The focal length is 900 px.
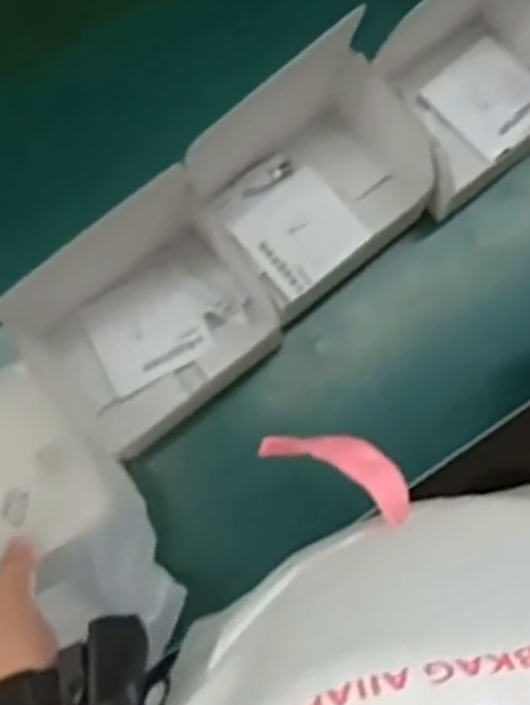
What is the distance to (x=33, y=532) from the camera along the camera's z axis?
0.608m

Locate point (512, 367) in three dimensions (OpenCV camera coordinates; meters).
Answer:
(0.201, 0.012, 0.721)

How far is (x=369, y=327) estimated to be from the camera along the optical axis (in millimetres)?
692

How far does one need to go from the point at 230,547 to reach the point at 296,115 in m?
0.331

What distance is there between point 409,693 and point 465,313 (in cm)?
49.5

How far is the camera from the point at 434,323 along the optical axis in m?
0.706

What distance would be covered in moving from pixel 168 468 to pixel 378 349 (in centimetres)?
18.2

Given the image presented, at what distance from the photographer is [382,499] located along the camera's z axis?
475 millimetres

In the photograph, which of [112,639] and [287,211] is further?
[287,211]

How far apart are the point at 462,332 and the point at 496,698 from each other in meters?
0.491

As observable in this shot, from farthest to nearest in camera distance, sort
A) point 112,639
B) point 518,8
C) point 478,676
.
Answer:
point 518,8
point 112,639
point 478,676

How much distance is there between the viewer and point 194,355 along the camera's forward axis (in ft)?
2.200

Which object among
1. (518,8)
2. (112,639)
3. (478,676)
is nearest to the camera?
(478,676)

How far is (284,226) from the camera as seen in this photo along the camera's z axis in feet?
2.239

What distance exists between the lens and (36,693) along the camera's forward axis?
0.511 metres

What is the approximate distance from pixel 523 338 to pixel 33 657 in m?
0.430

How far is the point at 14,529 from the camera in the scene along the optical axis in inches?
24.28

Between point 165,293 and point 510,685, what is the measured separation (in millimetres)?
475

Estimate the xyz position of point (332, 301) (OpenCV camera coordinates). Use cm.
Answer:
(5.2, -4.0, 68.1)

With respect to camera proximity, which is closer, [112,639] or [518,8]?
[112,639]

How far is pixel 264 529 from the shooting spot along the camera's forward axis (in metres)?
0.688

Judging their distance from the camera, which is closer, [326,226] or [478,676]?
[478,676]

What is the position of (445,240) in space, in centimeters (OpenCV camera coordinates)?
(14.3, -8.9, 69.9)
